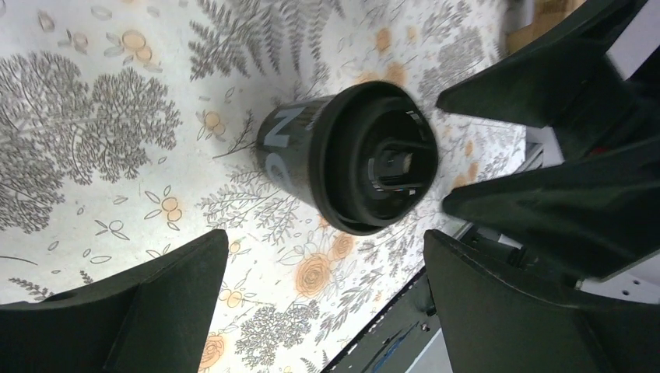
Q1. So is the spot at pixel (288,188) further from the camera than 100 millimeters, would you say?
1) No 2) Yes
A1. 2) Yes

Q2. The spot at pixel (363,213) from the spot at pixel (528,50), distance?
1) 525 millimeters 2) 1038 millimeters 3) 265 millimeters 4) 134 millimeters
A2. 4) 134 millimeters

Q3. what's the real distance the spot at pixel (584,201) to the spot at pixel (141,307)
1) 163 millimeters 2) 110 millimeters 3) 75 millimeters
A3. 1) 163 millimeters

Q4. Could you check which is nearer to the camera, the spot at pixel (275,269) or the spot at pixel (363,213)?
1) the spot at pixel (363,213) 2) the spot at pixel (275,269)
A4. 1) the spot at pixel (363,213)

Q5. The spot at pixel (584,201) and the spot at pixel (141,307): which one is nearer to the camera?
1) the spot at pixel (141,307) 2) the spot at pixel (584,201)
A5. 1) the spot at pixel (141,307)

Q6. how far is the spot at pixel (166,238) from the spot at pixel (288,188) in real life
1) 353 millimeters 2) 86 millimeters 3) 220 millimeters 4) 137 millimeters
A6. 2) 86 millimeters

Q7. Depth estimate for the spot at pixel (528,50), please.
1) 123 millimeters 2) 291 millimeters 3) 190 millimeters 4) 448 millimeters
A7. 3) 190 millimeters

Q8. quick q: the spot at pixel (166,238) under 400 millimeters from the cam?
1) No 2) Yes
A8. 2) Yes

